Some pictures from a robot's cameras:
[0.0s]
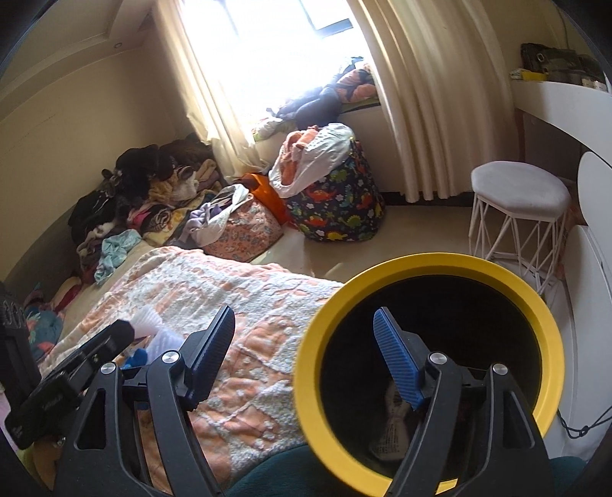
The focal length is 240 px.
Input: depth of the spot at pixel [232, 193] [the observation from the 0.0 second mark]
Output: Roughly 59.5 in
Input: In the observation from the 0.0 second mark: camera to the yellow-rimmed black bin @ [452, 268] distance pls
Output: Roughly 9.6 in
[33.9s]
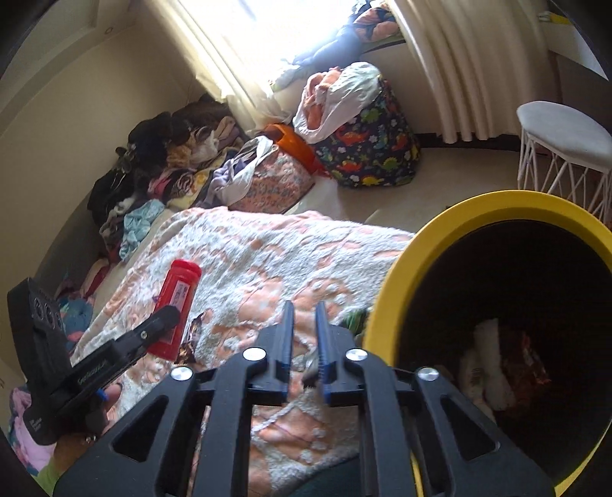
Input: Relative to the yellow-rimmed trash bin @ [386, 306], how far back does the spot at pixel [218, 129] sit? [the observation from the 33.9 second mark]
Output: Roughly 54.0 in
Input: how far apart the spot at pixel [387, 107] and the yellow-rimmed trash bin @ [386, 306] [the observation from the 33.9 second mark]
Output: Roughly 39.8 in
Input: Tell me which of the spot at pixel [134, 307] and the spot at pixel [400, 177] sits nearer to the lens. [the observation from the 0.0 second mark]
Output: The spot at pixel [134, 307]
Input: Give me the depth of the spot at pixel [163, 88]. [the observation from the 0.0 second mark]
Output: Roughly 71.8 in
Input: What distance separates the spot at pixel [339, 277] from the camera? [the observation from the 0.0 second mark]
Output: Roughly 43.4 in
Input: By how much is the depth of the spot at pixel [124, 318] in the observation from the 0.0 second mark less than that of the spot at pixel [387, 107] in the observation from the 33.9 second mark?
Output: 14.9 in
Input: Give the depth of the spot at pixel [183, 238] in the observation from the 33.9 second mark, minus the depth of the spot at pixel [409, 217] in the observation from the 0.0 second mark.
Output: -27.1 in
